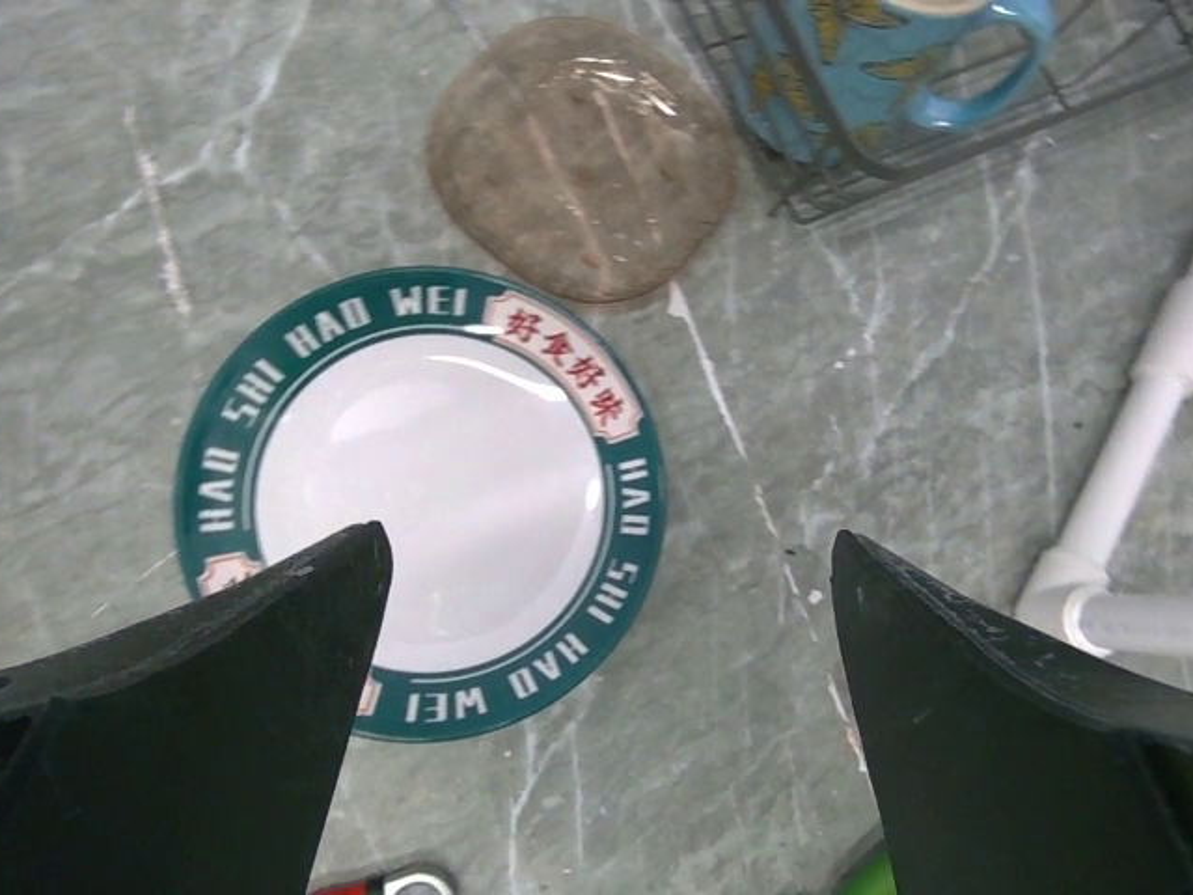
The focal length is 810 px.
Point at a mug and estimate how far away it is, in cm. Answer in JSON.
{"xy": [860, 66], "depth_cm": 33.3}
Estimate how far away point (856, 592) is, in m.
0.13
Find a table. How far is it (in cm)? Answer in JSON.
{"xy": [40, 224], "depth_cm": 35.7}
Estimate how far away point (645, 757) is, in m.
0.37
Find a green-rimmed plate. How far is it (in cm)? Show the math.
Pixel: (422, 498)
Endpoints: (245, 339), (615, 647)
Size in the image = sqrt((615 - 245)**2 + (647 - 339)**2) = 481 px
True size ~ 20.1 cm
Distance = focal length * true size / size in the image = 810 * 20.1 / 481 = 33.8 cm
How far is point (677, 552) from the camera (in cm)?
39.0
